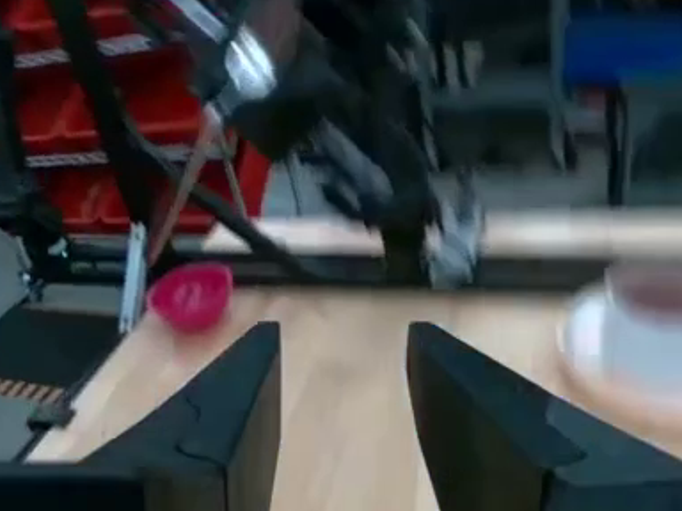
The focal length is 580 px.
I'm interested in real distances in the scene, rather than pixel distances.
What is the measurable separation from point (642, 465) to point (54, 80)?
2.300 m

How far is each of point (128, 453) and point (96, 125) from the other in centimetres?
75.7

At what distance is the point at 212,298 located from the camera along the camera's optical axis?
2.427ft

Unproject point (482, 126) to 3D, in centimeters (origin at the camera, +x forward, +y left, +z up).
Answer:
(290.3, -68.5, 63.5)

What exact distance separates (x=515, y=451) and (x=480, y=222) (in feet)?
2.590

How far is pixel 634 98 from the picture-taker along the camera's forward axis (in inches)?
86.52

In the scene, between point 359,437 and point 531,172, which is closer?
point 359,437

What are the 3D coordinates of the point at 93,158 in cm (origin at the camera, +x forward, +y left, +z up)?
(197.9, 88.5, 34.6)

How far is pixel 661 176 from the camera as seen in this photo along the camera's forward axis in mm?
2362

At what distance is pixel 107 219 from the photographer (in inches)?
84.46

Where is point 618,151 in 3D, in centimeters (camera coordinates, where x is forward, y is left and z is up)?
(229.0, -105.2, 39.7)

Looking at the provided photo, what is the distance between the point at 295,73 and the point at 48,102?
6.760 ft

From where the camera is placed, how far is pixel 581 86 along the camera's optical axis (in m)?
2.797

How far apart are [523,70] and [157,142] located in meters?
1.887

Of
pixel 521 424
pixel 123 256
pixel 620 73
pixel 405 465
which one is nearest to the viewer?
pixel 521 424

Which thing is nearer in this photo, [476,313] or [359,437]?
[359,437]

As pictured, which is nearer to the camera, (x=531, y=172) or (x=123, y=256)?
(x=123, y=256)

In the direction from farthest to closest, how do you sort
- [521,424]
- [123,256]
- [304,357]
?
[123,256], [304,357], [521,424]

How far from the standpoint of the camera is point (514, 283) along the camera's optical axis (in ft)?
2.354

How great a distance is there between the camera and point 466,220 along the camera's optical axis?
82.6 centimetres

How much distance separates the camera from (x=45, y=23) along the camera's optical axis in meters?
1.709

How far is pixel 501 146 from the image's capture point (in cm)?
293.0

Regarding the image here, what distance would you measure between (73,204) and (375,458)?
6.838ft
